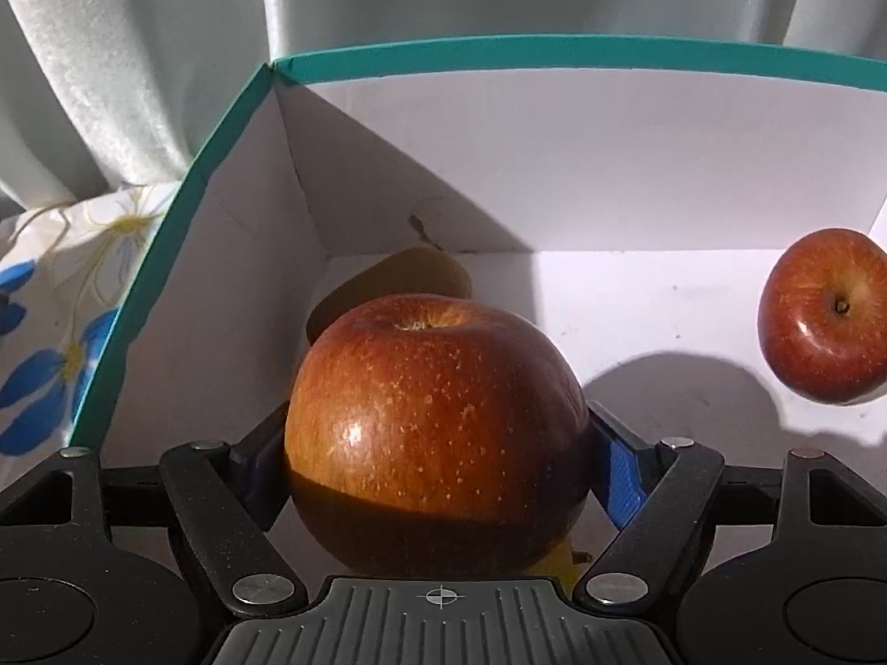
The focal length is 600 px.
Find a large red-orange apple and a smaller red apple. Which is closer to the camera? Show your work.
Large red-orange apple: pixel (435, 430), depth ≈ 9.9 cm
Smaller red apple: pixel (834, 315), depth ≈ 18.0 cm
Comparison: 9.9 < 18.0
Closer to the camera: large red-orange apple
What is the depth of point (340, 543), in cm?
10.2
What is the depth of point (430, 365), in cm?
10.5
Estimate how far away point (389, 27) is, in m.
0.30
